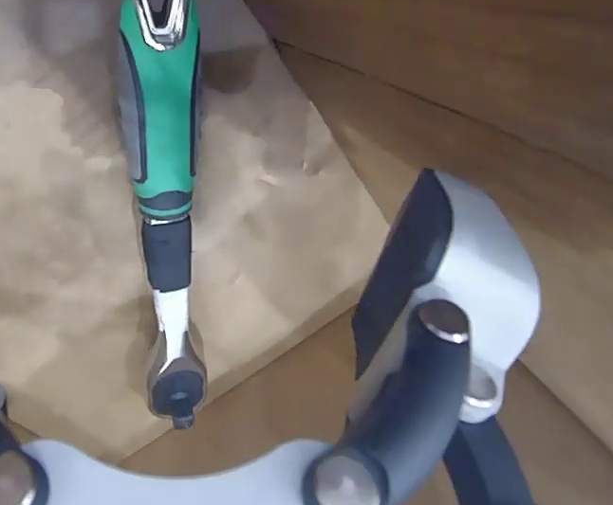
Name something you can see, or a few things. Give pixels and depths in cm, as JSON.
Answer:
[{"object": "ratchet wrench", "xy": [158, 110], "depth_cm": 14.1}]

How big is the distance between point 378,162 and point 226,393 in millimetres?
164

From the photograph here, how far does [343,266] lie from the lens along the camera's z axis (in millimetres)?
252

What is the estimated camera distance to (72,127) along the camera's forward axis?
0.159 metres

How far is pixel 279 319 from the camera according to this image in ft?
0.842

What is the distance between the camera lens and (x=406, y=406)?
77 millimetres

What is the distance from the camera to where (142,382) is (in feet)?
0.806

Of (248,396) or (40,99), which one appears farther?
(248,396)

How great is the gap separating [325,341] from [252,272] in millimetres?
59

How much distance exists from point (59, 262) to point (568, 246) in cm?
18.1

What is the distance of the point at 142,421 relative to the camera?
261mm

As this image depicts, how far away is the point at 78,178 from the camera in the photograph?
0.172 metres

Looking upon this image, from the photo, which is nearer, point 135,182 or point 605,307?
point 605,307

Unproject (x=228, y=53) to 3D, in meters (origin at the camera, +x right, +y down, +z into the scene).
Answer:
(-0.029, -0.075, 0.167)

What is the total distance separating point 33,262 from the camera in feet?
0.608

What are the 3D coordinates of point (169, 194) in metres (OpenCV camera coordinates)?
(-0.050, -0.018, 0.162)

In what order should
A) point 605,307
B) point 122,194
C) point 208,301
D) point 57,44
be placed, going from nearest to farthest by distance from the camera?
1. point 605,307
2. point 57,44
3. point 122,194
4. point 208,301

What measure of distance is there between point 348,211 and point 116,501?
0.613ft
